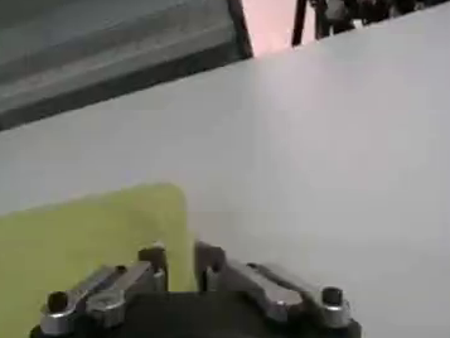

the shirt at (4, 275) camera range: 28.4 centimeters
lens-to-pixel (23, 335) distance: 23.2 centimeters
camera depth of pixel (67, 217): 31.8 centimeters
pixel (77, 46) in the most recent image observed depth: 121.1 centimeters
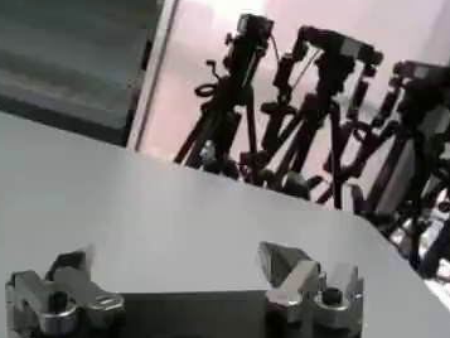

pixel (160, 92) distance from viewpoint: 137.4 centimeters
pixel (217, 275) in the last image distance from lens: 37.0 centimeters
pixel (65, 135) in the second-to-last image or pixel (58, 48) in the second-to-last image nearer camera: pixel (65, 135) in the second-to-last image
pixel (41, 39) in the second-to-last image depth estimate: 127.1 centimeters
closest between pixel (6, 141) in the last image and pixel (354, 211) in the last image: pixel (6, 141) in the last image
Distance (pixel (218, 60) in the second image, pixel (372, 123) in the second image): 53.9 centimeters
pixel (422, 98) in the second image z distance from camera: 125.5 centimeters
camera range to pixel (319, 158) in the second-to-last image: 30.8 centimeters
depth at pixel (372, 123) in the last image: 141.6 centimeters
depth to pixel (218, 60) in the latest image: 139.8 centimeters
